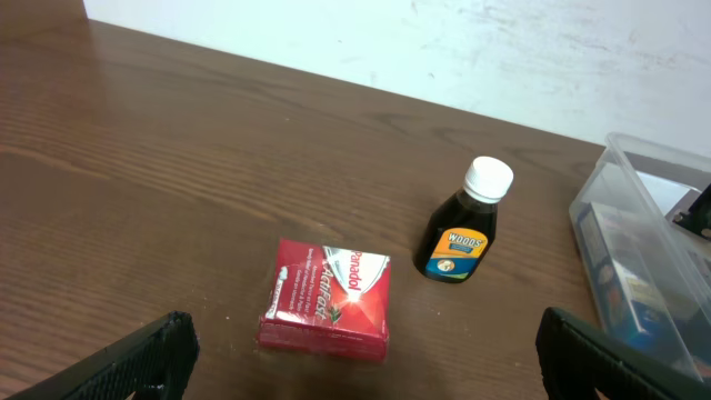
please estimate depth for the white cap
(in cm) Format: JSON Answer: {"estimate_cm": 25}
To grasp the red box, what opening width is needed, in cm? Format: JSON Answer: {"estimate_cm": 8}
